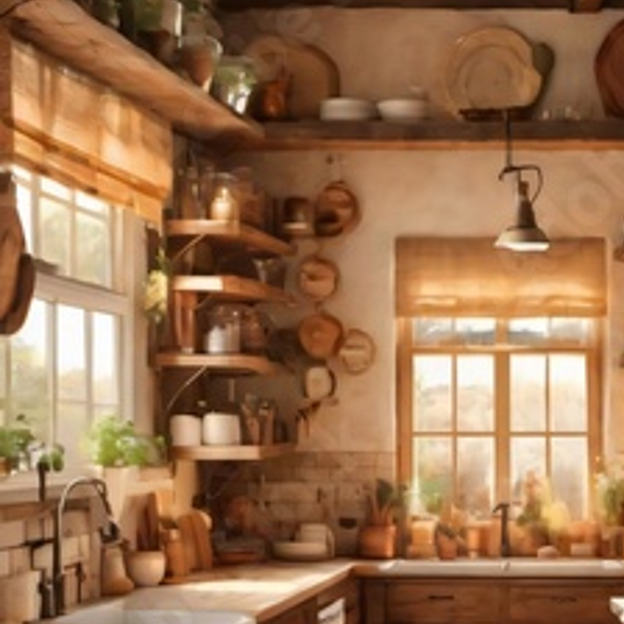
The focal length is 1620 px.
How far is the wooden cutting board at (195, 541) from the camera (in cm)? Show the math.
Opposite edges: (192, 509), (203, 572)
Real span ≈ 28.2 cm
Span in the image = √((203 - 192)² + (572 - 509)²) = 64 px
Depth = focal length · real span / span in the image = 1620 · 28.2 / 64 = 713.8 cm
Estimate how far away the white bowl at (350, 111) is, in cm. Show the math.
Opposite edges: (319, 110), (374, 109)
Real span ≈ 26.8 cm
Span in the image = √((374 - 319)² + (110 - 109)²) = 55 px
Depth = focal length · real span / span in the image = 1620 · 26.8 / 55 = 789.4 cm
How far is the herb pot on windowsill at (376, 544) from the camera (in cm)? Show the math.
Opposite edges: (358, 541), (397, 541)
Real span ≈ 18.6 cm
Span in the image = 397 - 358 = 39 px
Depth = focal length · real span / span in the image = 1620 · 18.6 / 39 = 772.6 cm
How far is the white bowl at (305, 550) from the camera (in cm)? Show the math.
Opposite edges: (273, 551), (330, 552)
Real span ≈ 27.4 cm
Span in the image = √((330 - 273)² + (552 - 551)²) = 57 px
Depth = focal length · real span / span in the image = 1620 · 27.4 / 57 = 778.7 cm
